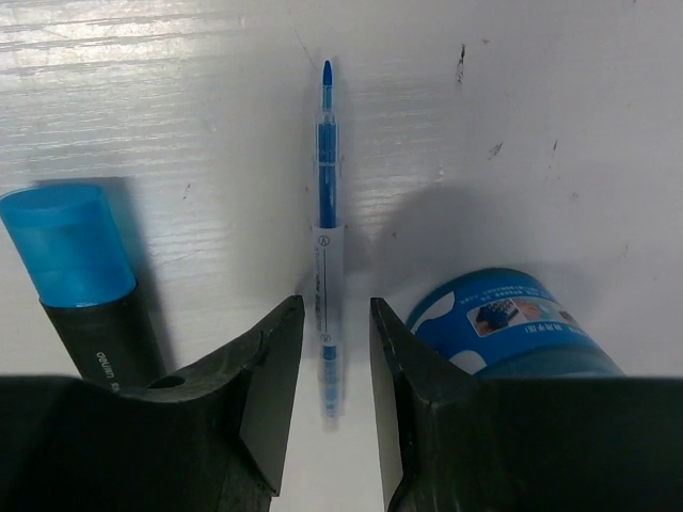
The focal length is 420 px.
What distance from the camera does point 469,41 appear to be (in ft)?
0.371

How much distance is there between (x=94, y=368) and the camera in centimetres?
13.6

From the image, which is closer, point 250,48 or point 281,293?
point 250,48

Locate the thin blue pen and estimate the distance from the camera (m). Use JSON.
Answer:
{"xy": [326, 203], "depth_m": 0.130}

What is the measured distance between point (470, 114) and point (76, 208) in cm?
11.2

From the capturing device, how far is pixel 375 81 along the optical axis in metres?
0.115

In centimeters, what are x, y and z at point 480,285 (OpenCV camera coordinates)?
(4.6, 1.1, 14.8)

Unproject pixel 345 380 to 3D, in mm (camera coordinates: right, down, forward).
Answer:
(-2, 53, 175)

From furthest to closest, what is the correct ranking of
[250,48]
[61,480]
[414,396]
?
1. [250,48]
2. [414,396]
3. [61,480]

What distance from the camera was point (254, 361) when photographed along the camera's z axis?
0.291 feet

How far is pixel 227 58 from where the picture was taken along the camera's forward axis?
10.7 centimetres

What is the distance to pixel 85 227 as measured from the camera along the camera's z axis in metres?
0.110

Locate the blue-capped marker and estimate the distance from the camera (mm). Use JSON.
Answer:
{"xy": [75, 256], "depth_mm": 113}

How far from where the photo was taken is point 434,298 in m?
0.154

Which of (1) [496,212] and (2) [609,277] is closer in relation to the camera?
(1) [496,212]

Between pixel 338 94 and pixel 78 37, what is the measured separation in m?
0.065

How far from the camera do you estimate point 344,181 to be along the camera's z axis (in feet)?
0.423

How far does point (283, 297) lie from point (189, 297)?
3.2 centimetres

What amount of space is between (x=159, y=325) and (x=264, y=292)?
0.039 m
